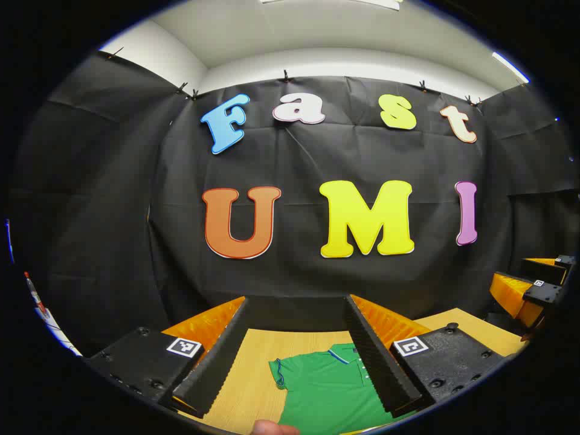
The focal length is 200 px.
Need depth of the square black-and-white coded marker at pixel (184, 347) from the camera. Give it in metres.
Approximately 0.059 m
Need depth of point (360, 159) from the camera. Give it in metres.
Approximately 0.674 m
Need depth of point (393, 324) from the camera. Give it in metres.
Approximately 0.086 m
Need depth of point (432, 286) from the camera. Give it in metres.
Approximately 0.547 m
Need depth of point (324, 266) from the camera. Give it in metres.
Approximately 0.624 m
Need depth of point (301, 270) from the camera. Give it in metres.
Approximately 0.633 m
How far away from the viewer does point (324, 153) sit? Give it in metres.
Approximately 0.701 m
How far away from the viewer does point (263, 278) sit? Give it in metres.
Approximately 0.645 m
